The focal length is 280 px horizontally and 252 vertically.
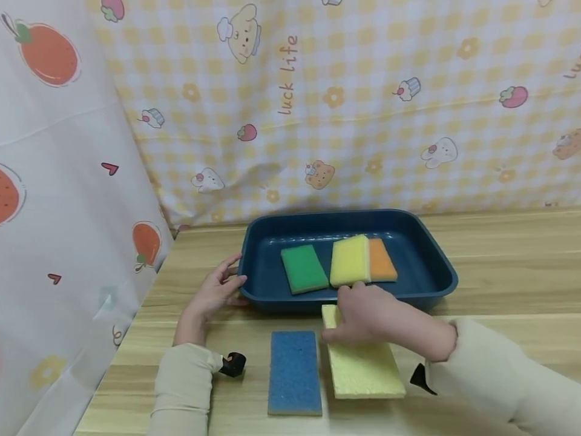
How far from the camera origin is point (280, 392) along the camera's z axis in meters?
0.372

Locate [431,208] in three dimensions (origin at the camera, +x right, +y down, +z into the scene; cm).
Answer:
(33.0, -2.6, 68.6)

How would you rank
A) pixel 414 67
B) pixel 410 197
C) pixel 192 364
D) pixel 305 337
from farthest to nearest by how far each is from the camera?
1. pixel 410 197
2. pixel 414 67
3. pixel 305 337
4. pixel 192 364

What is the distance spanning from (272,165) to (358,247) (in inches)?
10.20

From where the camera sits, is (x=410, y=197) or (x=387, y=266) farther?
(x=410, y=197)

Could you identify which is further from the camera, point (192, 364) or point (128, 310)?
point (128, 310)

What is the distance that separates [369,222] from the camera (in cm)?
62.3

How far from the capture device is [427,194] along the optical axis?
2.153 ft

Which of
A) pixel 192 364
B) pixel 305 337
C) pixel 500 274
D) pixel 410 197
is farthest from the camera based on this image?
pixel 410 197

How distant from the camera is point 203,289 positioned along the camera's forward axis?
444 mm

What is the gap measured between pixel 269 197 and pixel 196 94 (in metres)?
0.281

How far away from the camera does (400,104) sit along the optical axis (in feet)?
1.718

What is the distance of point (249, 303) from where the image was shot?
502 mm

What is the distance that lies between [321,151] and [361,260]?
0.829ft

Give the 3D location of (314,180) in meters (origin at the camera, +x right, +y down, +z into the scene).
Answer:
(0.050, -0.089, 0.608)

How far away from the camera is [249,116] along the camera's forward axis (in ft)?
1.739

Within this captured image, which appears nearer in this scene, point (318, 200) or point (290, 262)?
point (290, 262)

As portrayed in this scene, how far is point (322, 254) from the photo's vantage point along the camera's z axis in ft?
1.897

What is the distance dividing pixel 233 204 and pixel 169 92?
289 millimetres

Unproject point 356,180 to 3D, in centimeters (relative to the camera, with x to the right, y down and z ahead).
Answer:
(14.0, -8.8, 61.5)

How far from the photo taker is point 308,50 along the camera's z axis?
0.488m

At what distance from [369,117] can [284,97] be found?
0.533 feet

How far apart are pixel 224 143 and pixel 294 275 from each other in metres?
0.316
